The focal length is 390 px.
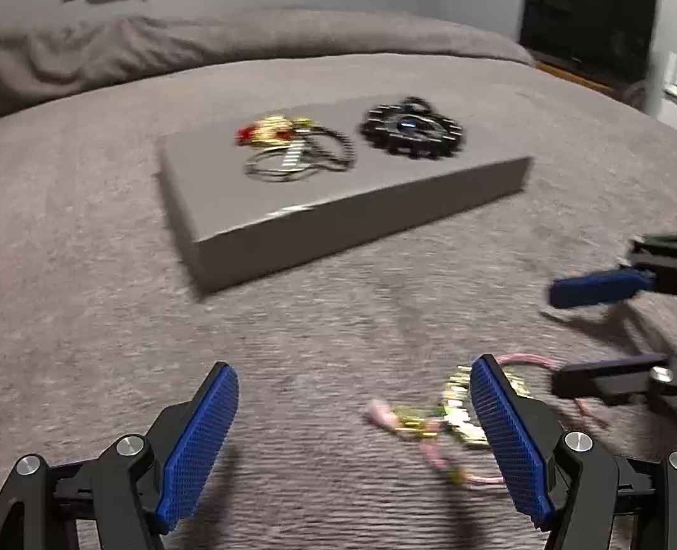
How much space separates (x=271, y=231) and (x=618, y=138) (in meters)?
0.58

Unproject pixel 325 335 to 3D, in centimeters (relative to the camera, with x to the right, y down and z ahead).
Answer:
(-0.6, 2.9, 18.7)

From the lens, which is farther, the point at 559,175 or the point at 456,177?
the point at 559,175

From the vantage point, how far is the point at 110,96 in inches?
22.37

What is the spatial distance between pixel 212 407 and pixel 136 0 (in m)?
2.29

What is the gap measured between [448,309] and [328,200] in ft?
0.30

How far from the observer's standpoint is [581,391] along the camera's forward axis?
0.13 m

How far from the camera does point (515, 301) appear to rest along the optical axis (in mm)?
206

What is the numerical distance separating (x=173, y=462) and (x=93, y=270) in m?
0.19

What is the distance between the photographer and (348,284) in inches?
8.57

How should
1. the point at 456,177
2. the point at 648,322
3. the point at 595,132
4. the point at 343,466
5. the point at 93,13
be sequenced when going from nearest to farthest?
the point at 343,466 → the point at 648,322 → the point at 456,177 → the point at 595,132 → the point at 93,13

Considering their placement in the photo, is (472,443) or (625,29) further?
(625,29)

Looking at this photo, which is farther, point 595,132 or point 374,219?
point 595,132

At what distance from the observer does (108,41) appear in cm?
61.1

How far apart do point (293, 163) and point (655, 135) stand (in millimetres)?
737

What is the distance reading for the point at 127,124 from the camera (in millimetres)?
439

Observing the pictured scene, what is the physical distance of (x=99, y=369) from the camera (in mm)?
159

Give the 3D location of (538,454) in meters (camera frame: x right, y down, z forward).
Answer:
(0.042, 0.039, 0.069)

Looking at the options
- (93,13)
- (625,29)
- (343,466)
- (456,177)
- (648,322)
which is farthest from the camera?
(93,13)

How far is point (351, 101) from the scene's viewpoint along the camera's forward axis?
371 millimetres

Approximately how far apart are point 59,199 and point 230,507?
0.31 m

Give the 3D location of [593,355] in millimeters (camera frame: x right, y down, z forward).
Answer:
(138, 45, 175)

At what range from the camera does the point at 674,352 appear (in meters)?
0.17
